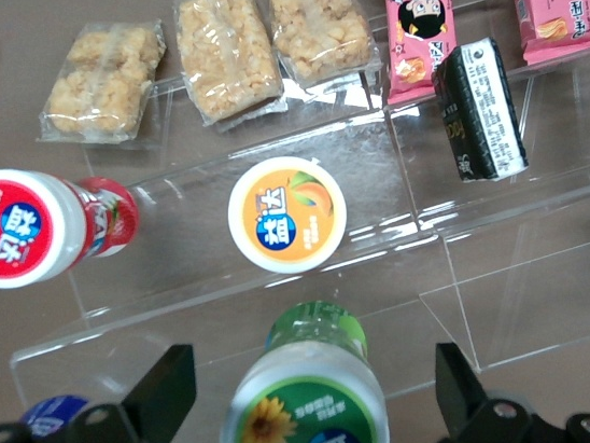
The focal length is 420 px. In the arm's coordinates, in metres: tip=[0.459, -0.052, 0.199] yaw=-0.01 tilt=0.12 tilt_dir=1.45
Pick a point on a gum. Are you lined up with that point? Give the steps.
Gum: pixel (306, 405)
Where the gripper would land: (318, 348)
Gap right in the picture ~ -0.002 m
Gap up in the picture ~ -0.009 m
Picture right, in the arm's axes = (cos(yaw), sin(yaw)) = (cos(-0.01), sin(-0.01)) = (1.000, -0.010)
Picture up, in the arm's axes = (-sin(yaw), cos(yaw)) = (0.010, 1.000)
Move = gap right * picture right + gap up * picture up = -0.002 * (1.000, -0.010) + (-0.009) * (0.010, 1.000) = (-0.002, -0.009) m
New position = tip + move = (0.459, -0.052) + (-0.002, -0.009) = (0.457, -0.061) m
Distance to move = sqrt((-0.002)**2 + (-0.009)**2) = 0.009 m
Lined up (within 0.02 m)? 0.009 < 0.02, so yes
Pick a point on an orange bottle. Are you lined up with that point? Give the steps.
Orange bottle: pixel (288, 213)
Where the gripper would land: (318, 348)
Gap right in the picture ~ -0.014 m
Gap up in the picture ~ 0.050 m
Picture right, in the arm's axes = (cos(yaw), sin(yaw)) = (cos(-0.01), sin(-0.01)) = (1.000, -0.010)
Picture up, in the arm's axes = (-sin(yaw), cos(yaw)) = (0.010, 1.000)
Move = gap right * picture right + gap up * picture up = -0.014 * (1.000, -0.010) + 0.050 * (0.010, 1.000) = (-0.013, 0.050) m
New position = tip + move = (0.459, -0.052) + (-0.013, 0.050) = (0.446, -0.002) m
Distance to move = sqrt((-0.013)**2 + 0.050**2) = 0.052 m
Lined up (within 0.02 m)? 0.052 >= 0.02, so no
